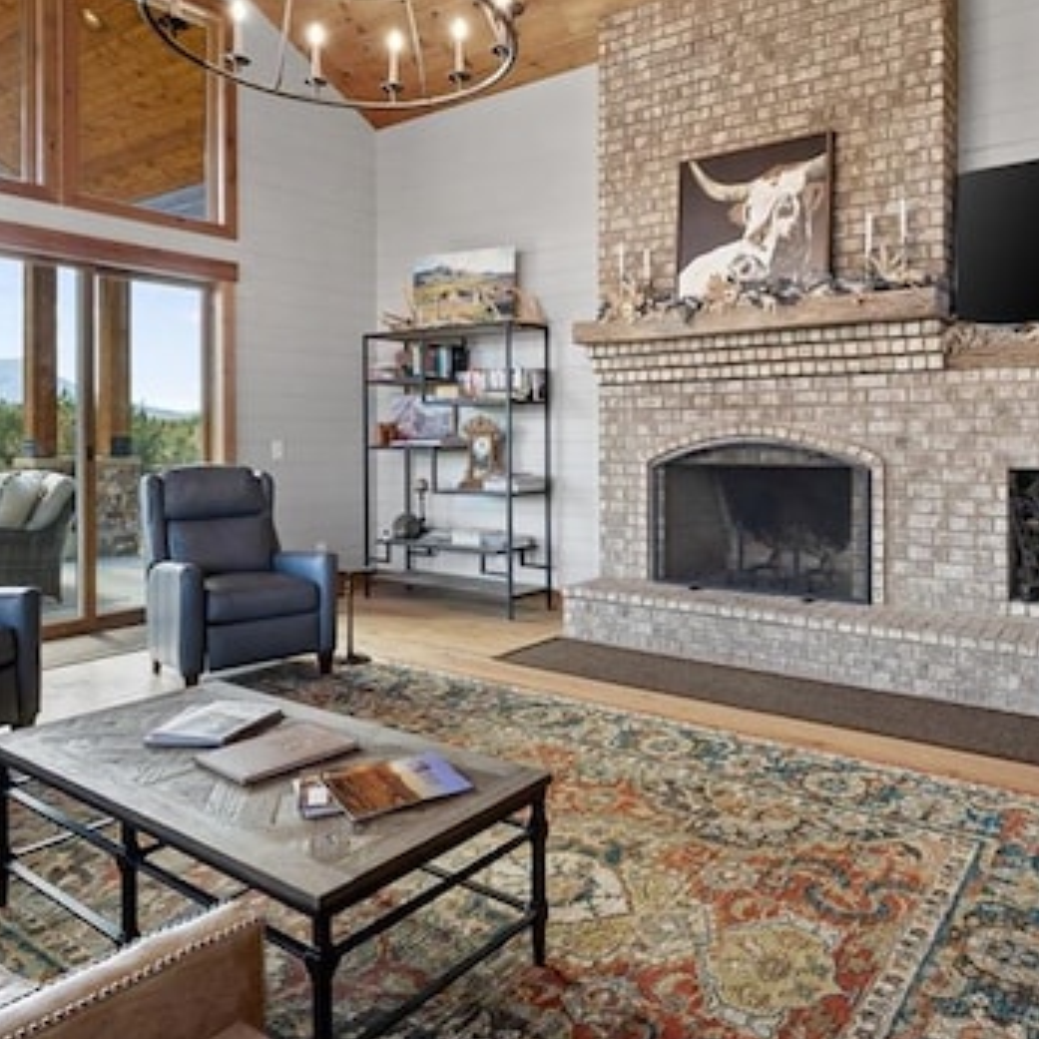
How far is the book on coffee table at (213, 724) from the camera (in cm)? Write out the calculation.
Edges: (144, 741), (280, 708)
True span ≈ 35.9 cm
Apparent span = √((280 − 144)² + (741 − 708)²) = 140 px
Focal length ≈ 870 px
Distance from the camera = focal length × true span ÷ apparent span = 870 × 35.9 ÷ 140 = 223.1 cm
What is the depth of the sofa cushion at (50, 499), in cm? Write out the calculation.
Edges: (58, 472), (35, 531)
True span ≈ 35.9 cm
Apparent span = √((58 − 35)² + (531 − 472)²) = 63 px
Distance from the camera = focal length × true span ÷ apparent span = 870 × 35.9 ÷ 63 = 495.8 cm
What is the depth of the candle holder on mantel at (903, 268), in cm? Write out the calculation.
Edges: (864, 276), (930, 275)
True span ≈ 31.9 cm
Apparent span = √((930 − 864)² + (276 − 275)²) = 66 px
Distance from the camera = focal length × true span ÷ apparent span = 870 × 31.9 ÷ 66 = 420.5 cm
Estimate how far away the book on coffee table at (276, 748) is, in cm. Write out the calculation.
Edges: (209, 772), (342, 731)
True span ≈ 33.1 cm
Apparent span = √((342 − 209)² + (772 − 731)²) = 139 px
Distance from the camera = focal length × true span ÷ apparent span = 870 × 33.1 ÷ 139 = 207.2 cm
